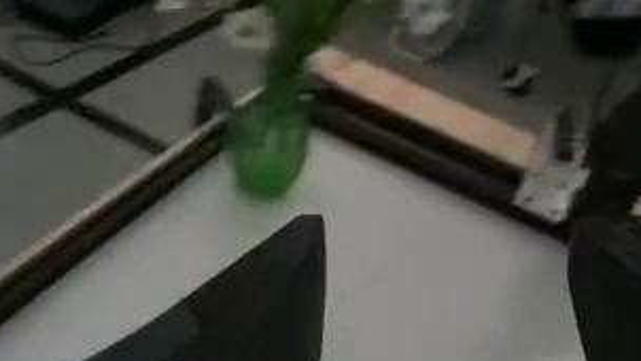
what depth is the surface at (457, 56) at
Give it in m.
2.96
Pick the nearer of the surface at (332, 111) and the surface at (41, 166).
surface at (332, 111)
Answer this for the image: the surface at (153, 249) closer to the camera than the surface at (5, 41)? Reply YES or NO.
YES.
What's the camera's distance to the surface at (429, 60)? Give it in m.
2.87
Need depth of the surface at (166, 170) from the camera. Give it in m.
0.65
